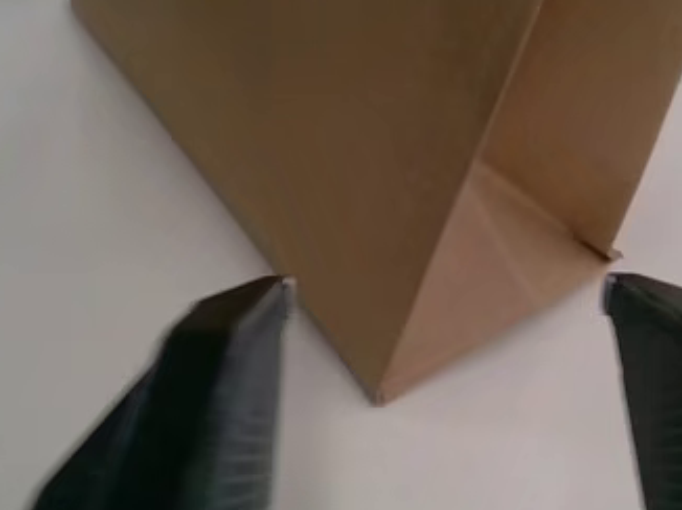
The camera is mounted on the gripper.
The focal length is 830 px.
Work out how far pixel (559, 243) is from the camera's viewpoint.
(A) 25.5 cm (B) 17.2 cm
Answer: A
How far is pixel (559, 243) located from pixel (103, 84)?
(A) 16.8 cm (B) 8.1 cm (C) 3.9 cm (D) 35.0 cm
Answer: A
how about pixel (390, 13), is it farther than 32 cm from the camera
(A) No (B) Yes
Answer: A
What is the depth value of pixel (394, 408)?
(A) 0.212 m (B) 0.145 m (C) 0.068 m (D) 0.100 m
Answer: A
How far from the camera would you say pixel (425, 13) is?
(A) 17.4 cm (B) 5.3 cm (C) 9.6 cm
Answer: A
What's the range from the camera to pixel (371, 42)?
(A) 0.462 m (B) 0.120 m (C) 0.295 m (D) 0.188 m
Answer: D
